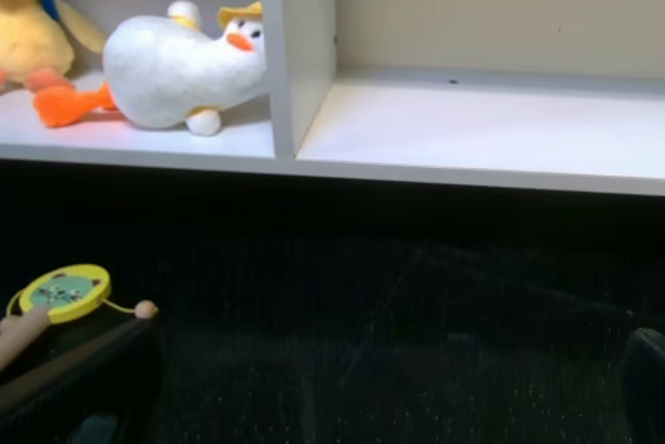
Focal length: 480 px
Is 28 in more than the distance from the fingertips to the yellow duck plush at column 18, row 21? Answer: Yep.
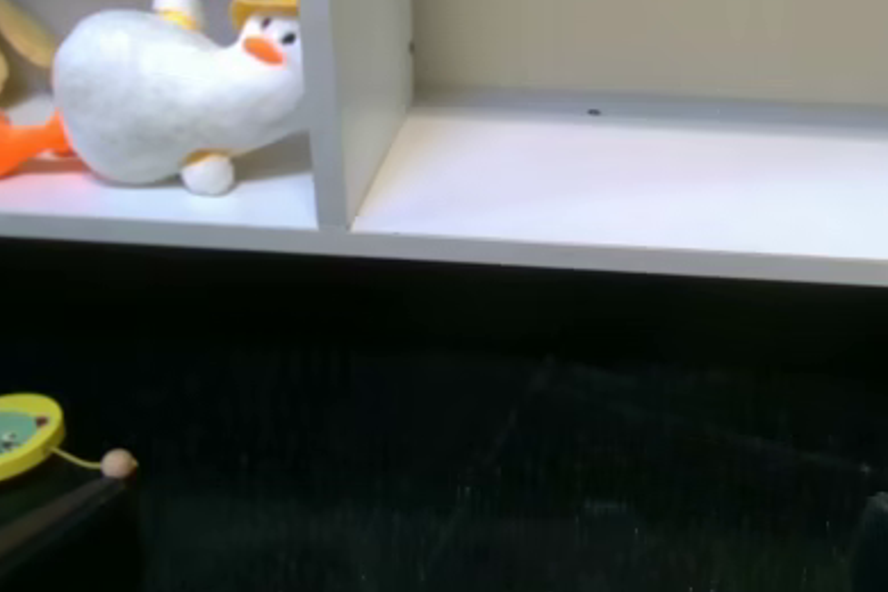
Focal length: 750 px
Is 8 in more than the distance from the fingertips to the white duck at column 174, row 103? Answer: Nope.
